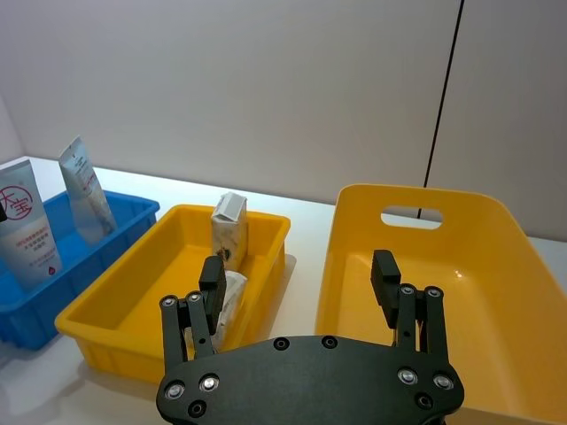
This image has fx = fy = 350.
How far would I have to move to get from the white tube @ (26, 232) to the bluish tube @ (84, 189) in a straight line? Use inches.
3.3
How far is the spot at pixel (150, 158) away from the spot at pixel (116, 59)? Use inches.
7.9
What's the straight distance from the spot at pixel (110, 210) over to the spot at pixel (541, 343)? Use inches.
21.0
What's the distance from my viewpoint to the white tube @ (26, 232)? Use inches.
15.1
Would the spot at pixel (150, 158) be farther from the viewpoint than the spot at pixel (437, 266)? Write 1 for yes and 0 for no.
1
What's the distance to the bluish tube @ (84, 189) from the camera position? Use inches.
17.5
